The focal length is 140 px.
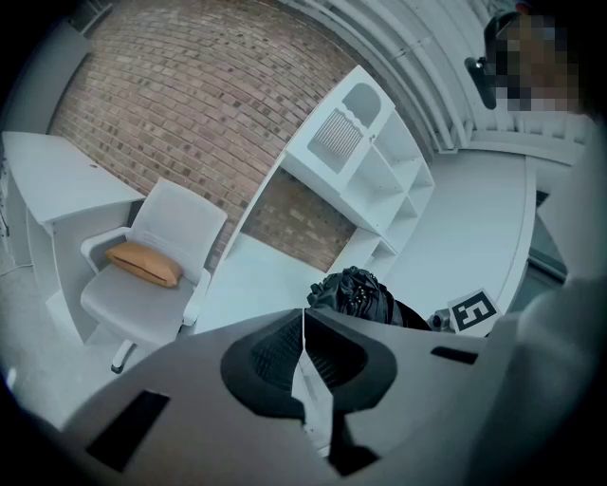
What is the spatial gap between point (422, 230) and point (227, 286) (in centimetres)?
144.9

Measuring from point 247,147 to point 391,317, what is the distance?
91.1 cm

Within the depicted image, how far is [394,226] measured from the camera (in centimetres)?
100.9

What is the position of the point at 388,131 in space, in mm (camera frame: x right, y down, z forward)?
(551, -700, 711)

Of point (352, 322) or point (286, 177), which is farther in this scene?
point (286, 177)

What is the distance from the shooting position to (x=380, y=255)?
1016 mm

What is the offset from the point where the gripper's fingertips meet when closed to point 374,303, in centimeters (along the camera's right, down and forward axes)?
(6.5, 1.1, 2.0)

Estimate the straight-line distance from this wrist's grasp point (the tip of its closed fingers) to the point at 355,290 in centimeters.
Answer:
4.9

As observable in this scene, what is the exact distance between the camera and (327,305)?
0.129 meters

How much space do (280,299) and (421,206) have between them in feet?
3.852

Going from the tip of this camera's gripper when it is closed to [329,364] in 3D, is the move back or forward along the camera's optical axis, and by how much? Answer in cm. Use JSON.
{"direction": "back", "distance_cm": 3.5}

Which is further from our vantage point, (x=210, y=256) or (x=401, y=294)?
(x=401, y=294)

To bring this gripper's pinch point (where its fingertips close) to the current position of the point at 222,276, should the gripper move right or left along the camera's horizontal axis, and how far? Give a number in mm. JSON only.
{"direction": "left", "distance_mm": 292}

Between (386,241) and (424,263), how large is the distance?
47.0 cm

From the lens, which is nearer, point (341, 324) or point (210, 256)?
point (341, 324)

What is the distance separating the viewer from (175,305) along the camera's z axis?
505 millimetres

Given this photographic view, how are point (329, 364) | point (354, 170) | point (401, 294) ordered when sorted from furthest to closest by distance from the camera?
1. point (401, 294)
2. point (354, 170)
3. point (329, 364)

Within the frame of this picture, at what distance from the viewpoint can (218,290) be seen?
38.9 cm

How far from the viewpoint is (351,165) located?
22.84 inches

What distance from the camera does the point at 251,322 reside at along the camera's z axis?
0.266 ft

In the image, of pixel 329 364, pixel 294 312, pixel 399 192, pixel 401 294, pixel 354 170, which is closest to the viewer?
pixel 329 364

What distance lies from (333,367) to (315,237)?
0.955 meters

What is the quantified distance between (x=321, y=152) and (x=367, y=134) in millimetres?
257

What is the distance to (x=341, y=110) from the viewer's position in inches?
18.96

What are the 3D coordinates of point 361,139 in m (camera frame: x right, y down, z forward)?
(0.274, -0.468, 0.557)

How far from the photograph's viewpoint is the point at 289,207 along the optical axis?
0.882m

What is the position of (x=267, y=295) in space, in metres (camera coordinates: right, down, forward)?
(-0.133, 0.214, 0.521)
